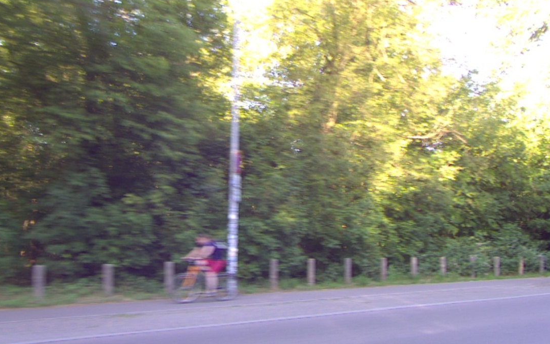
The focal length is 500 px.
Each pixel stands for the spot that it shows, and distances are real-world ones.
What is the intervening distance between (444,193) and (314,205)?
6.78 meters

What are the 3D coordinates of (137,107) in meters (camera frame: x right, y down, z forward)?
(-3.35, -1.53, 12.11)

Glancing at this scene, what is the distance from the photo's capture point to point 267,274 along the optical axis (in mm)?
14261

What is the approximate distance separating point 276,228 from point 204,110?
4.06m

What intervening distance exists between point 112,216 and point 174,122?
274 cm

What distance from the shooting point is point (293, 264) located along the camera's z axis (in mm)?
17092

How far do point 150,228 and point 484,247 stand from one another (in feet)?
49.2

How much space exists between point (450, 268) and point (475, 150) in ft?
20.9

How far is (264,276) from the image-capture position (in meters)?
14.9

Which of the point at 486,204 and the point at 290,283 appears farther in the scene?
the point at 486,204

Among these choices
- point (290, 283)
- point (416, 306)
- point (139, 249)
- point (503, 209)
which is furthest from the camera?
point (503, 209)

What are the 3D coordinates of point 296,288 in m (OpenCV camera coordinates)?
(0.56, 3.02, 13.61)

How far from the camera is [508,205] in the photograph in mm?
26972

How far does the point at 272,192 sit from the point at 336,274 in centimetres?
359

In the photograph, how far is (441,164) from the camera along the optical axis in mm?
20021

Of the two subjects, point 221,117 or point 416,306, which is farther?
point 221,117

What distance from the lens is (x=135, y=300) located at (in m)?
10.2

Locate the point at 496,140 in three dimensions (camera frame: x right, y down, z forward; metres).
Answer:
(9.59, -1.24, 24.17)

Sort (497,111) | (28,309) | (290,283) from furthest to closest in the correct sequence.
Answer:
(497,111) > (290,283) > (28,309)

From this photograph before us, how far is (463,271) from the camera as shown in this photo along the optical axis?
19967mm

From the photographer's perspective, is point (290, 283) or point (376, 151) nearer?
point (290, 283)

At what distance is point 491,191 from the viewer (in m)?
23.7

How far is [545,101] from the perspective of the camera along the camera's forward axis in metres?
27.0
